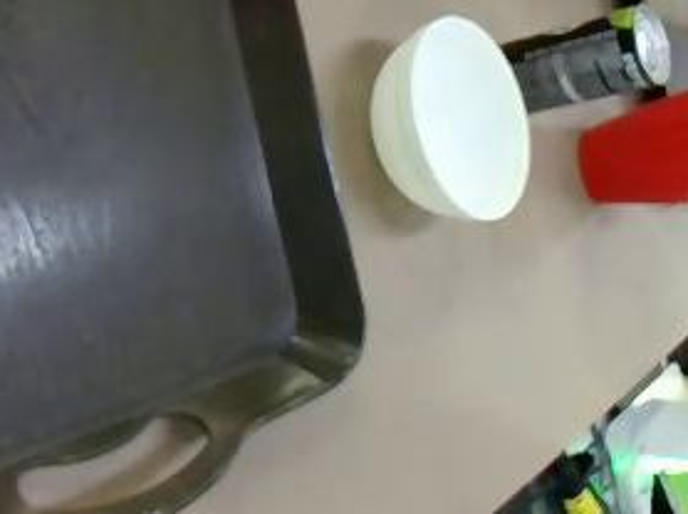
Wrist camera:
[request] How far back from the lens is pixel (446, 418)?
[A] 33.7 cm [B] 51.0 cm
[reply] [B] 51.0 cm
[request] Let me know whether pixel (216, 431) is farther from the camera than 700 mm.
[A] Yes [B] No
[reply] [B] No
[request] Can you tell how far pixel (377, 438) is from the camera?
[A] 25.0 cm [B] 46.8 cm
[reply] [B] 46.8 cm
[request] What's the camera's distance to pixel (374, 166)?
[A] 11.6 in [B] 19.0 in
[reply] [B] 19.0 in
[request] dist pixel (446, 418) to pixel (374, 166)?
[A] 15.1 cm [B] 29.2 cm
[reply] [A] 15.1 cm
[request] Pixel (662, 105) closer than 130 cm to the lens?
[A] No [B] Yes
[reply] [B] Yes
